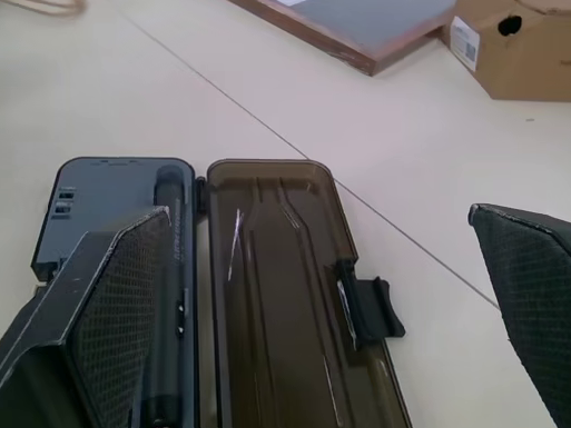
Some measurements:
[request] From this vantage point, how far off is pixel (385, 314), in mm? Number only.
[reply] 229
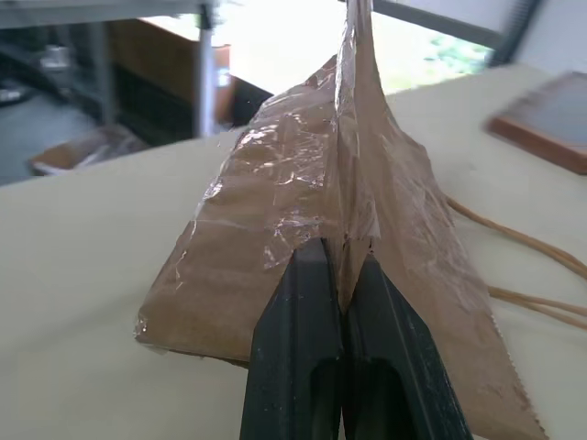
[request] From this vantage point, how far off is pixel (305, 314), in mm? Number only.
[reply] 65
